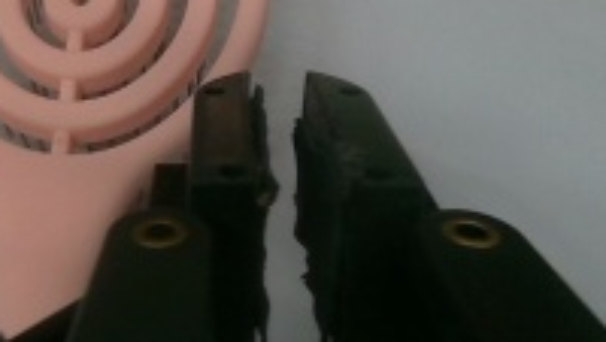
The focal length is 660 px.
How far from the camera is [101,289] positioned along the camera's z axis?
6.0 cm

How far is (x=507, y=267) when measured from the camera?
66 mm

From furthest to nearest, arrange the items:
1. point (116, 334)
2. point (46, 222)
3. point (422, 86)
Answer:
point (422, 86) > point (46, 222) > point (116, 334)

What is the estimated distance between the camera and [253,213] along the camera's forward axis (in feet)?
0.24

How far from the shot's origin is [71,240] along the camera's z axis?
10.1 cm

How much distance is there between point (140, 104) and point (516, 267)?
65 mm

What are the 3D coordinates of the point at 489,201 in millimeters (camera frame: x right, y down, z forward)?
(39, 6, 149)

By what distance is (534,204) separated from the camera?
0.494 ft

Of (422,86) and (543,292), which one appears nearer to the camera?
(543,292)

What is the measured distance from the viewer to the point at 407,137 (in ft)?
0.50

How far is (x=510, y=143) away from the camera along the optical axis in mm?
156

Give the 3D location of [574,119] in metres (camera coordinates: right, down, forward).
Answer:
(0.062, -0.012, 0.161)

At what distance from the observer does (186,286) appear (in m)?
0.06

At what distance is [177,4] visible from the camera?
128 mm

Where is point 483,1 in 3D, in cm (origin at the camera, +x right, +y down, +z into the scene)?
(4.6, -4.4, 17.4)

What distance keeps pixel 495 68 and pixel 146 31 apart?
91 millimetres

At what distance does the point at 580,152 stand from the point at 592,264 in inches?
1.03

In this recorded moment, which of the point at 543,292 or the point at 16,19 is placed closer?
the point at 543,292

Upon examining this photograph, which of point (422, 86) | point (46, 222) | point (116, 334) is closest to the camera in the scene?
point (116, 334)

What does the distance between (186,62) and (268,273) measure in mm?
47

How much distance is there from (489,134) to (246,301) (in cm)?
9.8

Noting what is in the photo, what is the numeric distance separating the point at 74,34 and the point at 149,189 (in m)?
0.04

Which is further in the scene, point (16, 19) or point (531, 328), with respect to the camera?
point (16, 19)
